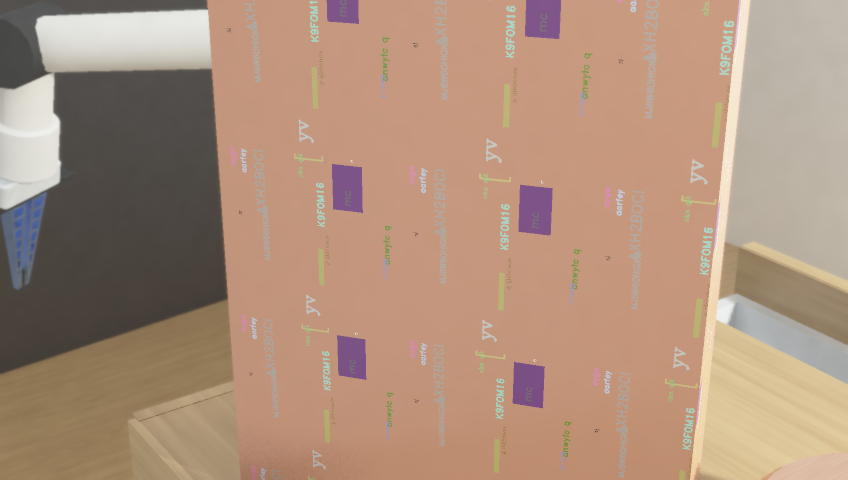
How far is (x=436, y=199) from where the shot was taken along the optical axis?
0.394m

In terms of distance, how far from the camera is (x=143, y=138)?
11.263 feet

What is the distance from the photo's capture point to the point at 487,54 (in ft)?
1.216

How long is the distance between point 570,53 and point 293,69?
0.295ft

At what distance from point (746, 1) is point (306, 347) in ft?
0.615

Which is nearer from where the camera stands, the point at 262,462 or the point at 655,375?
the point at 655,375

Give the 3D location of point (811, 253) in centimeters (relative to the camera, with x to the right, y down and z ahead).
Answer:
(124.7, 4.3, 395.1)

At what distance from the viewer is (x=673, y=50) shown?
353mm

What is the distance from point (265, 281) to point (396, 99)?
0.085m

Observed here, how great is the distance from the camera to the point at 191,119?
3516mm

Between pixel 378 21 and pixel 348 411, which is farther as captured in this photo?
pixel 348 411

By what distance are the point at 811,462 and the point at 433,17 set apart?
199 mm

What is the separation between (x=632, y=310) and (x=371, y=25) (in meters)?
0.121

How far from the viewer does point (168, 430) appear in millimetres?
502

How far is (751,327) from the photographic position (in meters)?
0.695

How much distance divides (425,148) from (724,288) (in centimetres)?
361.3

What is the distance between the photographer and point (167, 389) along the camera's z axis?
3.294 metres

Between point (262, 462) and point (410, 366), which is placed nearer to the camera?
point (410, 366)

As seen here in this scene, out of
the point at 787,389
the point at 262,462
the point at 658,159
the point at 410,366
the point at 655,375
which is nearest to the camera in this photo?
the point at 658,159

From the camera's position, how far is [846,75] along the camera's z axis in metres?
3.690

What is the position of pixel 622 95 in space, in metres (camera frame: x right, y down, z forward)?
(0.059, -0.043, 0.363)

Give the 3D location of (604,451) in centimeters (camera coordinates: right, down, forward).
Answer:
(6.0, 7.1, 41.1)

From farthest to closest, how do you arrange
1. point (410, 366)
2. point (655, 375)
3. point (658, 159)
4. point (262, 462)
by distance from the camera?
point (262, 462) → point (410, 366) → point (655, 375) → point (658, 159)
